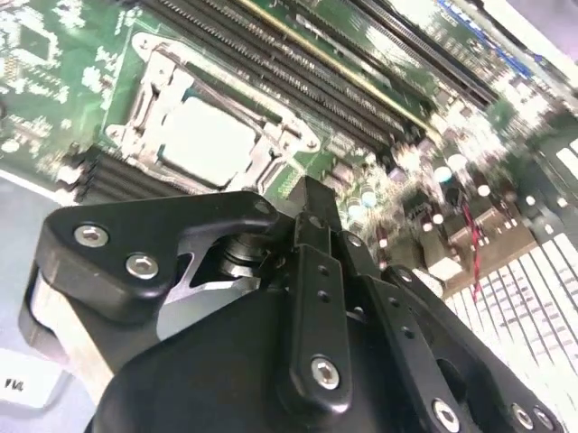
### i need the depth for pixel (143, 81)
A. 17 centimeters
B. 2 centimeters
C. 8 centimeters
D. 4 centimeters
A

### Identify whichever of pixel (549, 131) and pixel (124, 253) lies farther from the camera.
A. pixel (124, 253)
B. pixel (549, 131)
B

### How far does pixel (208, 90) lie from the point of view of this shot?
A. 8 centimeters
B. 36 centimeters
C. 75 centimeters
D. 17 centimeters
D

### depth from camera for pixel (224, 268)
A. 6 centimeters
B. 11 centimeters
B

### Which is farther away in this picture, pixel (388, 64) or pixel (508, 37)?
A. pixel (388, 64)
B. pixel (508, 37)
A

